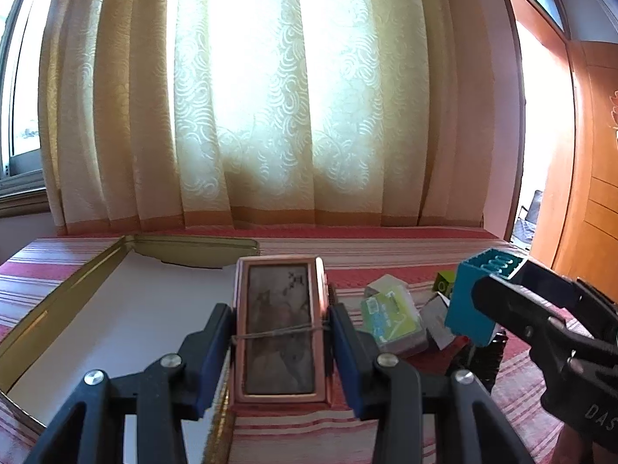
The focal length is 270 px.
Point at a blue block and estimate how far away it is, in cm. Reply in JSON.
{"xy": [464, 321], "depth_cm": 11.0}
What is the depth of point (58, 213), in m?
0.432
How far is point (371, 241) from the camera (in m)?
0.476
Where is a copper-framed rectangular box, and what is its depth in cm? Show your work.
Pixel: (316, 279)
Edge pixels: (236, 333), (324, 331)
Apparent size = √((324 - 236)² + (333 - 331)²) = 88 px
True size ≈ 3.6 cm
Distance from the camera = focal length × true size / apparent size = 270 × 3.6 / 88 = 11.0 cm
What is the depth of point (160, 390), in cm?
6.2
